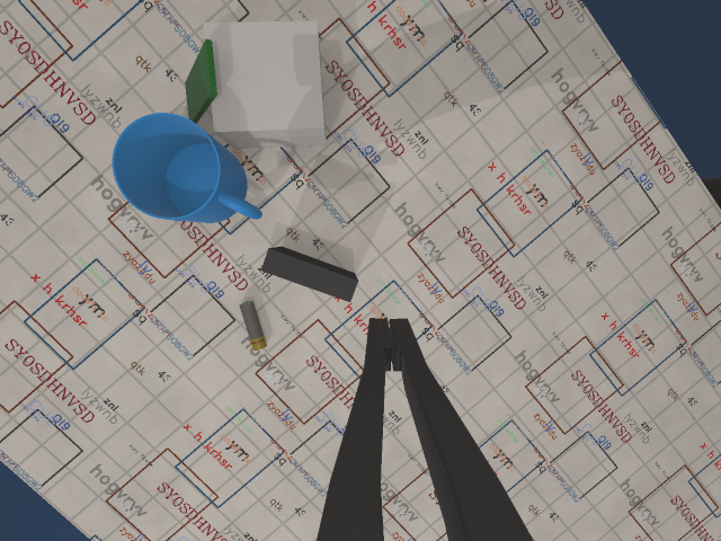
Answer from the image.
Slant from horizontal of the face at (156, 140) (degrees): 90
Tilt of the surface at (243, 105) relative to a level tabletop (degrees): 0
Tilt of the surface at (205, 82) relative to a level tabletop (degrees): 54
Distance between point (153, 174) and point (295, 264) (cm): 16
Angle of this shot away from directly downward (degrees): 7
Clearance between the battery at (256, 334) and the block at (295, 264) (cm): 4
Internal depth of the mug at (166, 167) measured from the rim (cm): 7
